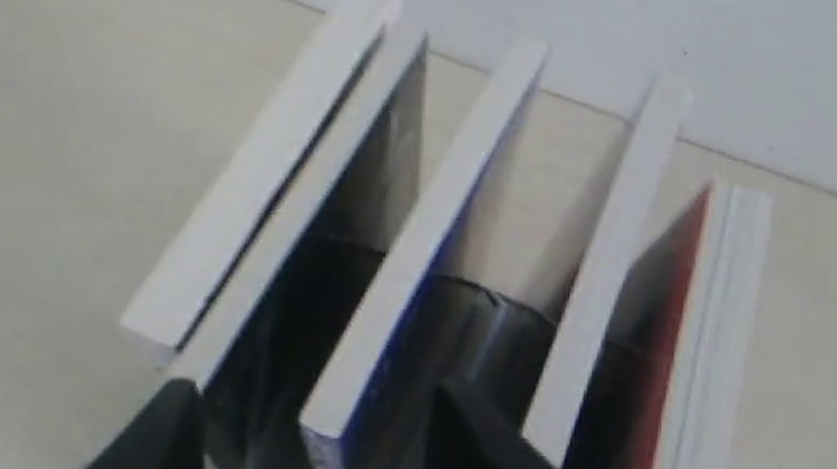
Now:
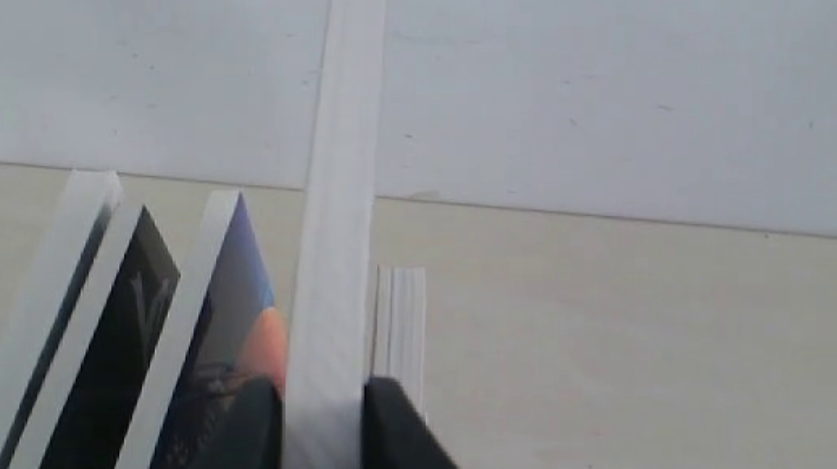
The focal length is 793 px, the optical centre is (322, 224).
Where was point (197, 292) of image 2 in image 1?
[479, 149]
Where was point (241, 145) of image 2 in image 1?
[471, 14]
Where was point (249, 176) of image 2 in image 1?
[463, 52]
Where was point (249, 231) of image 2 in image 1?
[530, 99]
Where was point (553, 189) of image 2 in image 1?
[818, 162]
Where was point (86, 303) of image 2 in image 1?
[347, 124]
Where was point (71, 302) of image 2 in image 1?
[328, 118]
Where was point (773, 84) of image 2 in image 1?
out of view
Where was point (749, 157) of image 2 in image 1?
out of view
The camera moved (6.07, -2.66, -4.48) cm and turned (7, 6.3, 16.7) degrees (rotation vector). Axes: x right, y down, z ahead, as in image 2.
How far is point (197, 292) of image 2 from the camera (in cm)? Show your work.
Match in image 1: (479, 149)
Lens distortion: small
Corrected for the turn = (479, 149) rotated by (-7, -6.3, -16.7) degrees = (377, 217)
Shift in x = 377 - 197 = 180 px
Pixels from centre = 377 - 322 = 55 px
Depth = (focal length * move right - pixels from centre * move ahead) / shift = (793 * 6.07 - 55 * (-4.48)) / 180 = (4813.51 - (-246.4)) / 180 = 5059.91 / 180 = 28.1 cm
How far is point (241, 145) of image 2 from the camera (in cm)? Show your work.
Match in image 1: (471, 14)
Lens distortion: small
Corrected for the turn = (471, 14) rotated by (-7, -6.3, -16.7) degrees = (330, 95)
Shift in x = 330 - 241 = 89 px
Pixels from centre = 330 - 322 = 8 px
Depth = (focal length * move right - pixels from centre * move ahead) / shift = (793 * 6.07 - 8 * (-4.48)) / 89 = (4813.51 - (-35.84)) / 89 = 4849.35 / 89 = 54.5 cm
